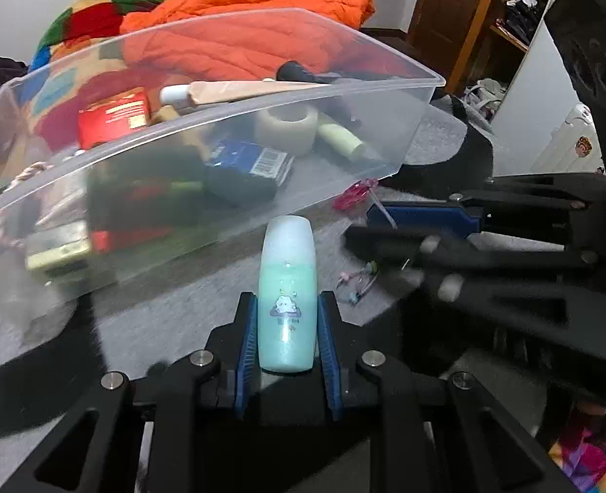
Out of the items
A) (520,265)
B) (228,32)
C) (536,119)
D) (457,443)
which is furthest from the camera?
(536,119)

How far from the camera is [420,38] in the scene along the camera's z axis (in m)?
1.802

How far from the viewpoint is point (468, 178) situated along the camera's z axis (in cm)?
20.3

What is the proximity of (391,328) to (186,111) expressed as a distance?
7.84 inches

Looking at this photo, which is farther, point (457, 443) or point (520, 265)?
point (520, 265)

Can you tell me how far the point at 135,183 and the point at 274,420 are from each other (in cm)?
10.0

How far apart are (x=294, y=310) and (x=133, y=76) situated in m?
0.204

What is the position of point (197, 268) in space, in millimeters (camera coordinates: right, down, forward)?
(-50, 11, 136)

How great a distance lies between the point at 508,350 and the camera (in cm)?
12.4

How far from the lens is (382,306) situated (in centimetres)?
13.5

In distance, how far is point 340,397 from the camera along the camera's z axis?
0.072 m

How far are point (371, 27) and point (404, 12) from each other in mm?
361

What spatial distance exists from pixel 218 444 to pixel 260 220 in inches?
4.16

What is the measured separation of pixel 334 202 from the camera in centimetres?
16.7

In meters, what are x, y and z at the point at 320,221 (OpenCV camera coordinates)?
(0.009, -0.013, 0.159)

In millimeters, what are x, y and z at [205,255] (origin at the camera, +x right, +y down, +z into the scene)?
(-47, 4, 141)

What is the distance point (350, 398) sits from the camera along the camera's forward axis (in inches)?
2.80

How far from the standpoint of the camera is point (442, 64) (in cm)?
175.0

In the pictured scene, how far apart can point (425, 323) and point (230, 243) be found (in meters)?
0.103

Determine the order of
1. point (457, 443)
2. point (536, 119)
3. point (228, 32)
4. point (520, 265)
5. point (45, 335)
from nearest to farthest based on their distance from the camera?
point (457, 443) → point (520, 265) → point (45, 335) → point (228, 32) → point (536, 119)

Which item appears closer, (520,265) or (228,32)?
(520,265)

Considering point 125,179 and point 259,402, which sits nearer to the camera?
point 125,179

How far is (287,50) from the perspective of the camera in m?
0.224
